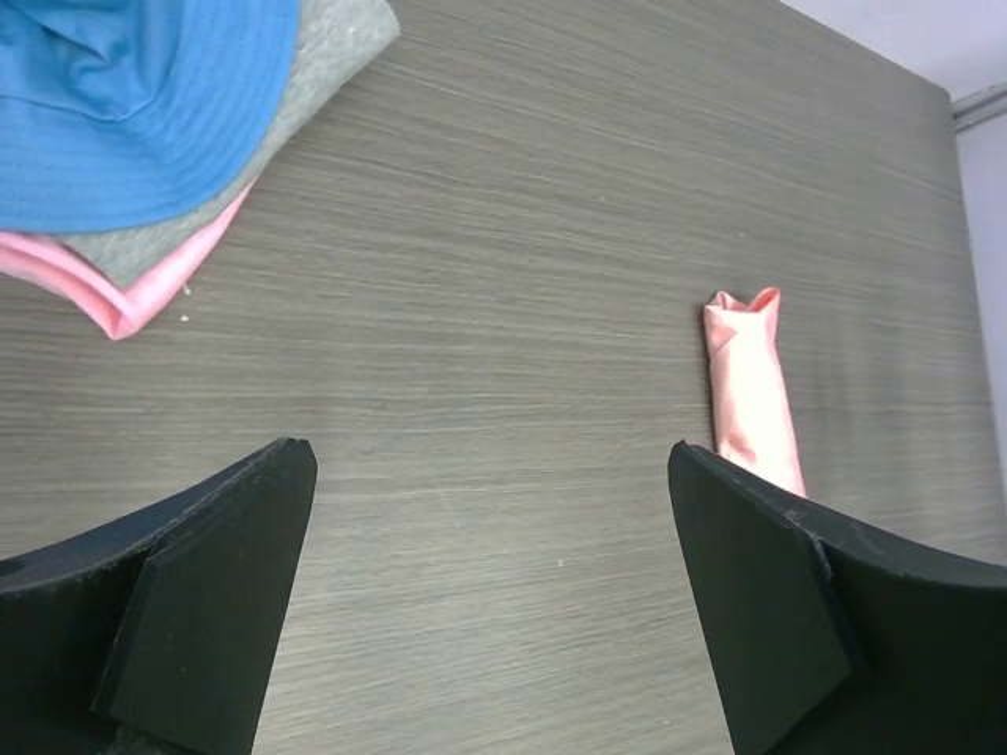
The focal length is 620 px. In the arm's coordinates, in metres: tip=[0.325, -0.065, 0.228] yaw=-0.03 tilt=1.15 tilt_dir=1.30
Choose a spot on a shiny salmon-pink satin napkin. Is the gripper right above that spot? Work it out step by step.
Shiny salmon-pink satin napkin: pixel (752, 425)
Where the gripper would land: (305, 488)
Gap right in the image ≈ 0.327 m
Gap up in the image ≈ 0.054 m
Image right, in the arm's axes = (cos(yaw), sin(yaw)) = (cos(-0.03), sin(-0.03)) = (1.000, -0.030)
Image up, in the arm's axes = (-sin(yaw), cos(yaw)) = (0.030, 1.000)
Move = gap right × image right + gap up × image up = 0.327 × (1.000, -0.030) + 0.054 × (0.030, 1.000) = (0.329, 0.044) m
Goal = tip + move = (0.325, -0.065) + (0.329, 0.044) = (0.654, -0.021) m
Length of the move = √(0.329² + 0.044²) = 0.332 m
Lined up (within 0.02 m)? 0.332 ≥ 0.02, so no
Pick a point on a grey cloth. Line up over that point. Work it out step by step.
Grey cloth: pixel (343, 32)
Where the gripper would land: (305, 488)
Gap right in the image ≈ -0.009 m, after correcting for the viewing angle (in raw pixels, the point is right of the landing spot)
Gap up in the image ≈ 0.236 m
Image right, in the arm's axes = (cos(yaw), sin(yaw)) = (cos(-0.03), sin(-0.03)) = (1.000, -0.030)
Image up, in the arm's axes = (-sin(yaw), cos(yaw)) = (0.030, 1.000)
Move = gap right × image right + gap up × image up = -0.009 × (1.000, -0.030) + 0.236 × (0.030, 1.000) = (-0.002, 0.236) m
Goal = tip + move = (0.325, -0.065) + (-0.002, 0.236) = (0.323, 0.171) m
Length of the move = √((-0.002)² + 0.236²) = 0.236 m
Lined up before the move (within 0.02 m)? 0.236 ≥ 0.02, so no
